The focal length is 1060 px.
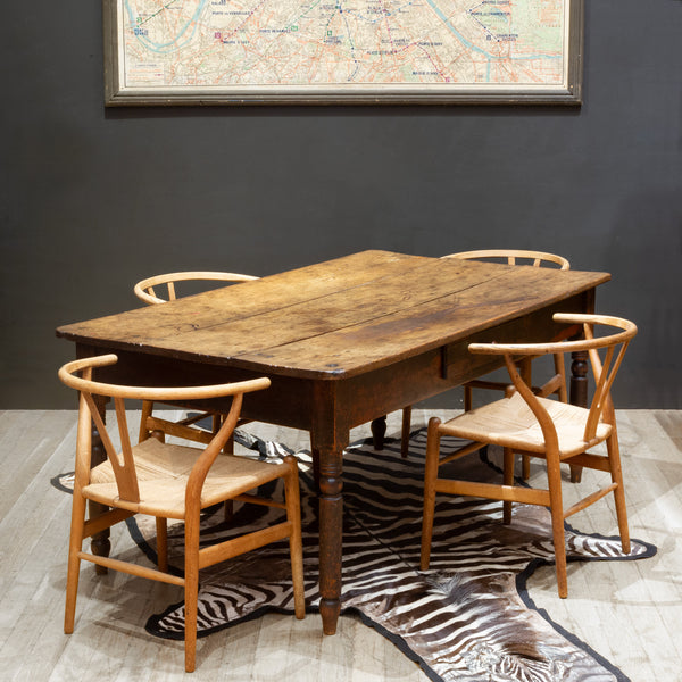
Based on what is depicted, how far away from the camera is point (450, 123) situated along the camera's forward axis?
4555 mm

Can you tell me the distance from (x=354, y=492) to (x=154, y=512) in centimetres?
131

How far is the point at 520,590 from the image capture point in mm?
3025

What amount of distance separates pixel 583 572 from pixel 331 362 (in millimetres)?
1107

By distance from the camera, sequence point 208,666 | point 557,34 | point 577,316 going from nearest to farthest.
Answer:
1. point 208,666
2. point 577,316
3. point 557,34

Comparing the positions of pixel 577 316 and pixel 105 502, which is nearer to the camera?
pixel 105 502

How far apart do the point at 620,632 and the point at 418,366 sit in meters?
0.88

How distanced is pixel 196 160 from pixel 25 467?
1.50m

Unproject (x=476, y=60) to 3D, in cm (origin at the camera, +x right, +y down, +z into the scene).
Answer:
(57, -118, 446)

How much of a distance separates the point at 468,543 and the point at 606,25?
2.35m

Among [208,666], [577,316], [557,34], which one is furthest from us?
[557,34]

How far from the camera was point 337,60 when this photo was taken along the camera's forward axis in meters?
4.48

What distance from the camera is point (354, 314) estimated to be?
10.5 feet

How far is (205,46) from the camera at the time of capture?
4.47 m

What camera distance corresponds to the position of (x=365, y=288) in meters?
3.58

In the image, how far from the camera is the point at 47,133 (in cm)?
460

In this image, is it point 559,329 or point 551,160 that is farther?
point 551,160

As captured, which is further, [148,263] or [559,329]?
[148,263]

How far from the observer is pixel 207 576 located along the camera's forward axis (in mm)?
3131

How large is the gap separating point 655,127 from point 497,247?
0.83 m

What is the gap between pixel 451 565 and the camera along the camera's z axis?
3203 millimetres

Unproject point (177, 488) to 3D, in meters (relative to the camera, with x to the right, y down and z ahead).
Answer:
(-0.42, 0.37, 2.71)

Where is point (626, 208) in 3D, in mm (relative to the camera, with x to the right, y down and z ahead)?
(1237, -573, 4602)
